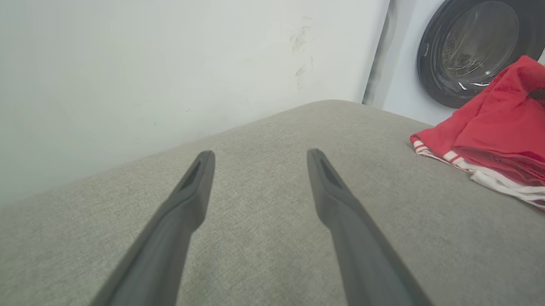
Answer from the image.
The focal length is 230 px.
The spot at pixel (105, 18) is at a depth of 13.0 in.
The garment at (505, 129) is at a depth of 11.9 in.
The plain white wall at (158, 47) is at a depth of 15.7 in.
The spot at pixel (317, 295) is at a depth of 6.1 in.
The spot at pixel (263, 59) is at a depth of 22.9 in.
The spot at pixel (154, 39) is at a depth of 15.4 in.
